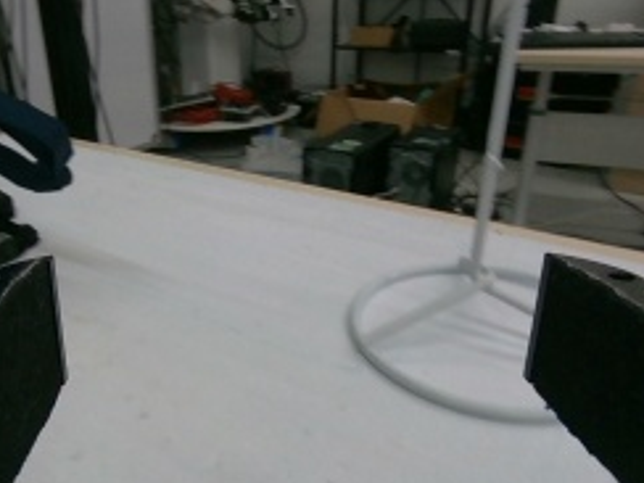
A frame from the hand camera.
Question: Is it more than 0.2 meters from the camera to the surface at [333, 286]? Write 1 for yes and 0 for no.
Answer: 1

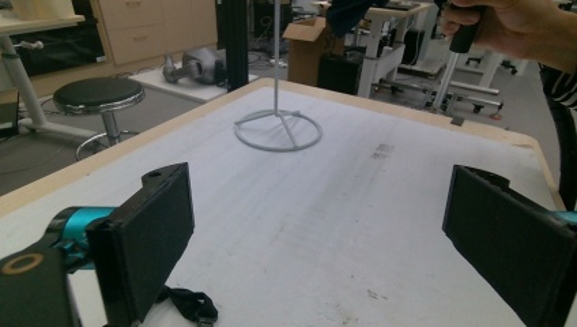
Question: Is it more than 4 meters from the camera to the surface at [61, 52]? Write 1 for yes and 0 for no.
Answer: 0

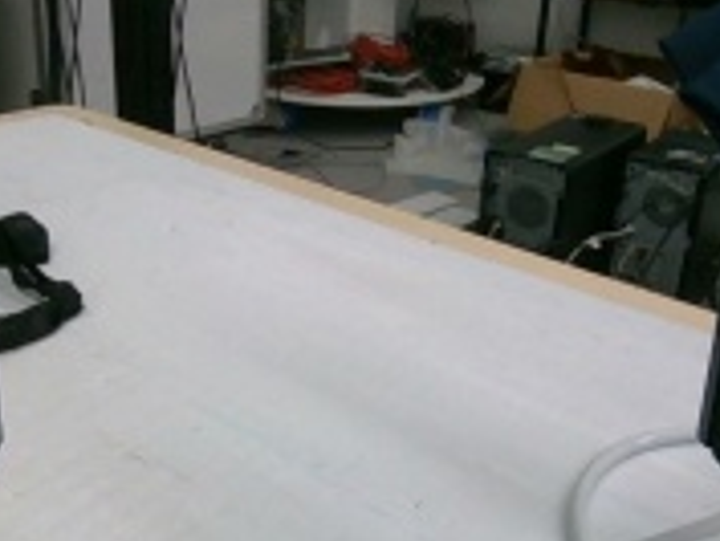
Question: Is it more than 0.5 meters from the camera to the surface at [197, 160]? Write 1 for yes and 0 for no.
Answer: 1

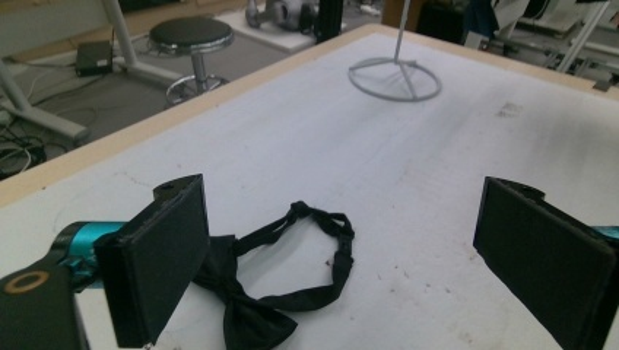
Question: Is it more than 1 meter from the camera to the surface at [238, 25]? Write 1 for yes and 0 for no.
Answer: 1

